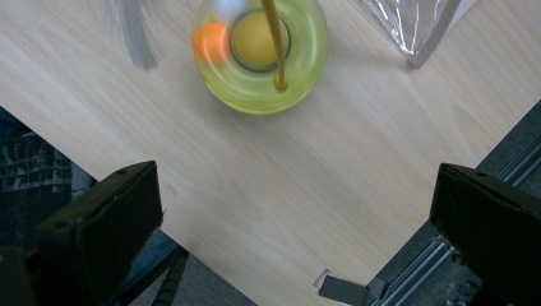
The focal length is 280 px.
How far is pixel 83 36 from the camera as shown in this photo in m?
0.209

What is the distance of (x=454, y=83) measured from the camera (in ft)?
0.804

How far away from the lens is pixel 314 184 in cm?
24.3

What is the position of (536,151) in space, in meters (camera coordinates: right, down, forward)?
(0.946, -0.005, 0.978)

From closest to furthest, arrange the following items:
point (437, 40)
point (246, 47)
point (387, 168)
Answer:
point (246, 47) < point (437, 40) < point (387, 168)

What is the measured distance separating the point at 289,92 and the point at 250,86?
0.081 ft

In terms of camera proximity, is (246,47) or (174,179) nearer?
(246,47)

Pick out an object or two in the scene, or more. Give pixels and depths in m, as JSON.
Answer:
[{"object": "toy", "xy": [259, 54], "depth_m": 0.167}]

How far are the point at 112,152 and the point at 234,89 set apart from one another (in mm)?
121

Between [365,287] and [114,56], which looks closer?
[114,56]

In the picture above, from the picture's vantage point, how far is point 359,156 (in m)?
0.244

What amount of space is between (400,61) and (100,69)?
9.63 inches

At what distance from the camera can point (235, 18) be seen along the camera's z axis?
6.58 inches

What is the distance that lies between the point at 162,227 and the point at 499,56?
0.332 metres

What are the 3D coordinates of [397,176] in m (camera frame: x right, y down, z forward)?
(0.115, 0.022, 0.250)

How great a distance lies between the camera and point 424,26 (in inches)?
9.25

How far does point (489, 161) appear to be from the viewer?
968 mm

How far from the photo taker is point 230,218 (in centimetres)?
23.9
